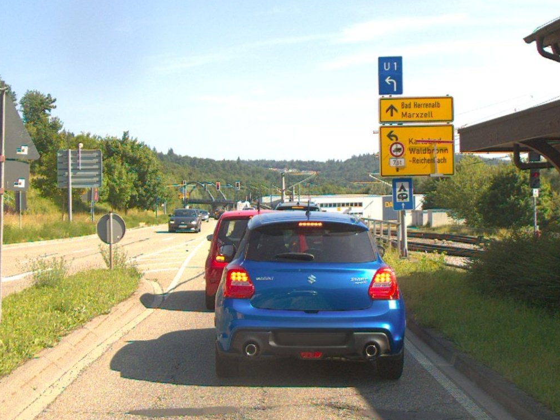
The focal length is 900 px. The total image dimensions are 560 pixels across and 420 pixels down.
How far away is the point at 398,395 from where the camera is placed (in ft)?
25.4

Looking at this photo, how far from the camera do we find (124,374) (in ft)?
27.8

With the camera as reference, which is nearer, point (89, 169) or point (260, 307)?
point (260, 307)

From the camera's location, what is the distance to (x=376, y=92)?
22.0 metres

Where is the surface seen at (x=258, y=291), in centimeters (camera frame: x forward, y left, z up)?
(805, 19, -69)

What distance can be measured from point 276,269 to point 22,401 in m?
2.40

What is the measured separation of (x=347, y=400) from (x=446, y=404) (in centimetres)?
88

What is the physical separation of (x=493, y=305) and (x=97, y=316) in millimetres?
5016

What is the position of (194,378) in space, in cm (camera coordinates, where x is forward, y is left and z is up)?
(818, 78, -146)

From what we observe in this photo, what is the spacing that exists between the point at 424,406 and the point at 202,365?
7.66ft

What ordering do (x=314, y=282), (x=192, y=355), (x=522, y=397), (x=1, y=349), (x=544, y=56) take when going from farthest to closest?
(x=544, y=56) → (x=192, y=355) → (x=1, y=349) → (x=314, y=282) → (x=522, y=397)

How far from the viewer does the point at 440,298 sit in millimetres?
13276

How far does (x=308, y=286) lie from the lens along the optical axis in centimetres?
787

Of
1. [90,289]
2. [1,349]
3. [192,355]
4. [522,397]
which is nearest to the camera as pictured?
[522,397]

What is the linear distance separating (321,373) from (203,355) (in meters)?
1.81

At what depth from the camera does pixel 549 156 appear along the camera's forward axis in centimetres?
1568

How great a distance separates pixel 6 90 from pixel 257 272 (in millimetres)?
4067

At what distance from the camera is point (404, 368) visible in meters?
8.17

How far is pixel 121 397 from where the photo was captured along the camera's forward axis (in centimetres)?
740

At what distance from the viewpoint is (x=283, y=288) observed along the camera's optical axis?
7868mm

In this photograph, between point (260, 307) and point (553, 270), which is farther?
point (553, 270)

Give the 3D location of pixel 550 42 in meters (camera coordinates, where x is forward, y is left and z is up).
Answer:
(15.79, -4.68, 2.77)

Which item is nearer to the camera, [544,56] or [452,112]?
[544,56]
